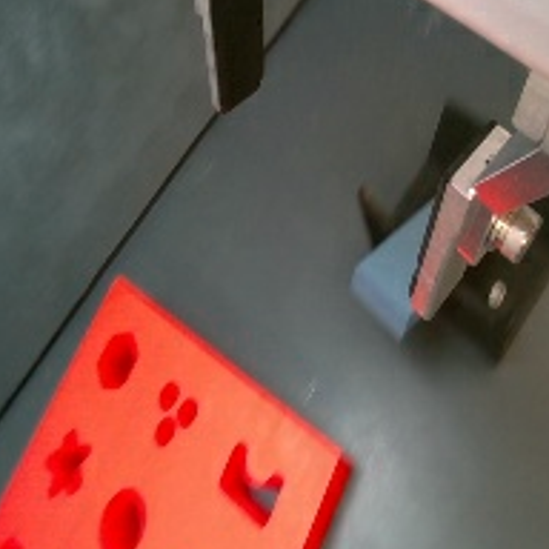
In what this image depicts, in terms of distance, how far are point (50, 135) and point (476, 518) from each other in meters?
0.441

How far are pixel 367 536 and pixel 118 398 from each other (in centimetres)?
20.7

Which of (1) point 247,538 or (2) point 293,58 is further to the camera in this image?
(2) point 293,58

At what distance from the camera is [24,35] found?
418 mm

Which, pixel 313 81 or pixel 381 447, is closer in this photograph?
pixel 381 447

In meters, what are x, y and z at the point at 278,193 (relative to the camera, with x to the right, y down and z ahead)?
(0.005, -0.058, 0.428)

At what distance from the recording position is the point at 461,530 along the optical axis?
0.299 m

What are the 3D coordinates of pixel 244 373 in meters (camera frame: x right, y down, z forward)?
(-0.025, 0.063, 0.388)

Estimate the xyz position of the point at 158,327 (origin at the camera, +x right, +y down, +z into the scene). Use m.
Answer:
(-0.094, 0.032, 0.369)

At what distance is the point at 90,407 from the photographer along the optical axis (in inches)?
14.56

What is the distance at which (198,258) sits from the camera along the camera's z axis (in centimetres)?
43.8

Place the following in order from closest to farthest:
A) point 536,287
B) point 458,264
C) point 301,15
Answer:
1. point 458,264
2. point 536,287
3. point 301,15

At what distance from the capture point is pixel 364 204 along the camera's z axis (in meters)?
0.318

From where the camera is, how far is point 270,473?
0.305m

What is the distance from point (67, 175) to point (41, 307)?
0.337ft

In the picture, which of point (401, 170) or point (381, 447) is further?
point (401, 170)

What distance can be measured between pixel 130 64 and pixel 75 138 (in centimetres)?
7.6

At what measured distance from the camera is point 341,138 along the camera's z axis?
16.58 inches

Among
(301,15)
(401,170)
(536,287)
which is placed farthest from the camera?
(301,15)

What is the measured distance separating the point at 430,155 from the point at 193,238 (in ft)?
0.757

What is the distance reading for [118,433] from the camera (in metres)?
0.354

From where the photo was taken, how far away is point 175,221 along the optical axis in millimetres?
461

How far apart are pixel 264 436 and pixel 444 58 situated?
0.304m
